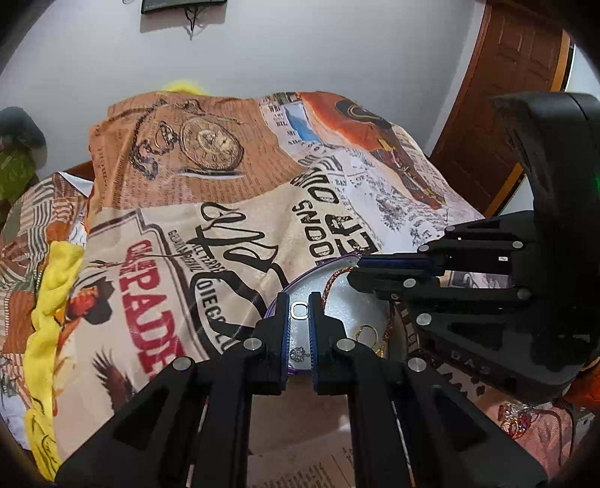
camera distance: the point at (322, 89) less than the point at (204, 141)? Return a boolean.
false

How much distance lies between the point at (146, 80) and the point at (238, 310), point to point?
around 48.7 inches

Estimate the distance from the camera to the point at (146, 80).
around 28.4 inches

